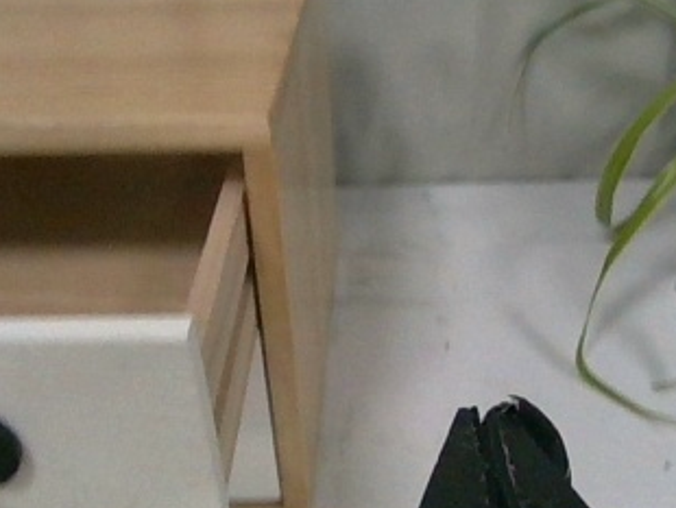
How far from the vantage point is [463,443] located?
90 millimetres

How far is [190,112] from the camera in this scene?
0.307 metres

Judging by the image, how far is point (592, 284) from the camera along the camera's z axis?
58.0 centimetres

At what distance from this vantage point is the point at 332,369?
1.711ft

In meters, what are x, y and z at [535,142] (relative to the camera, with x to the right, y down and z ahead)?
(0.156, -0.088, 0.676)

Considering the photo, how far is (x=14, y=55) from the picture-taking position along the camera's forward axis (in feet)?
1.192

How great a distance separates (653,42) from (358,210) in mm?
252

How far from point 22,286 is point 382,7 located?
1.135 ft

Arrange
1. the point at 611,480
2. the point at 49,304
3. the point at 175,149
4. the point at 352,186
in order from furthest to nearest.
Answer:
the point at 352,186, the point at 611,480, the point at 49,304, the point at 175,149

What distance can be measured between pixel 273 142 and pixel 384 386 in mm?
235

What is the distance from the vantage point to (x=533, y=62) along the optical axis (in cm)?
63.0

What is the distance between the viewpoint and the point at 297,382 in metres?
0.372

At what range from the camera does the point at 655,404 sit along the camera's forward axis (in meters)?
0.481

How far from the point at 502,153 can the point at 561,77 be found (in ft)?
0.256

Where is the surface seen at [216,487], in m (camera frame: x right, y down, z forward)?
(-0.035, 0.068, 0.256)

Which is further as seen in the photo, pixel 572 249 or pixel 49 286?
pixel 572 249

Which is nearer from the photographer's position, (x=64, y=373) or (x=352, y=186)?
(x=64, y=373)

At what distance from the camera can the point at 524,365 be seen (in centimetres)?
51.6

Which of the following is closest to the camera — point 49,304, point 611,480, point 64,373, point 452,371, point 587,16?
point 64,373

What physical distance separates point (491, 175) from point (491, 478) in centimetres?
62.9

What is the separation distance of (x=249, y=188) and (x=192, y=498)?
0.112 meters

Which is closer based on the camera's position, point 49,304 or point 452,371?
point 49,304

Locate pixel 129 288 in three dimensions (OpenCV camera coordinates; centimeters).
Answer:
(-8.5, 1.4, 35.9)
